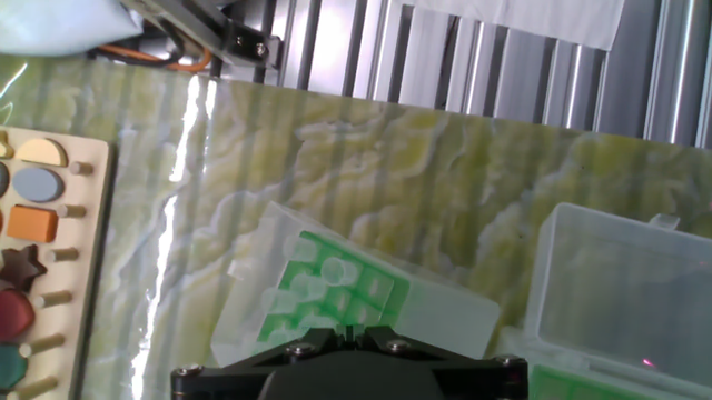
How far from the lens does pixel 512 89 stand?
415 millimetres

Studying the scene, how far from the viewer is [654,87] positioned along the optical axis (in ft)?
1.320

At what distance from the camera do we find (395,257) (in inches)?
16.38

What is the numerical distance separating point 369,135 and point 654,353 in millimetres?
280

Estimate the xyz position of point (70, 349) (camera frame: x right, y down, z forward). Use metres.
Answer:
(-0.249, 0.133, 0.436)

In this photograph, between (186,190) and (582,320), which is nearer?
(582,320)

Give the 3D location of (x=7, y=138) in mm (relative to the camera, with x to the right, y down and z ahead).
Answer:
(-317, -51, 454)

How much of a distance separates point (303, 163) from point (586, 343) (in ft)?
0.883

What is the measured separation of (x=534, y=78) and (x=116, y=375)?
17.19 inches

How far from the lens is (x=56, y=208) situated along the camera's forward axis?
44.3cm

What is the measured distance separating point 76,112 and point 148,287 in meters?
0.172

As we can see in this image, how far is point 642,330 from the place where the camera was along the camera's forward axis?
389 mm

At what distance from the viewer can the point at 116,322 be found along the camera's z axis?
0.442 meters

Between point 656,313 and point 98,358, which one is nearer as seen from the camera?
point 656,313

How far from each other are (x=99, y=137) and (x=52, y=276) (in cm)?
12.8

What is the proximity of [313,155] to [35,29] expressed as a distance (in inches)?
10.17

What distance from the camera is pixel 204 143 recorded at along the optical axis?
44.1 centimetres

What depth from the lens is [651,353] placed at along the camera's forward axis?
0.387 m

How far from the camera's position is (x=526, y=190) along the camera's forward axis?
0.407m

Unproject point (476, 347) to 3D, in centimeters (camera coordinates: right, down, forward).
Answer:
(8.4, 10.8, 35.9)
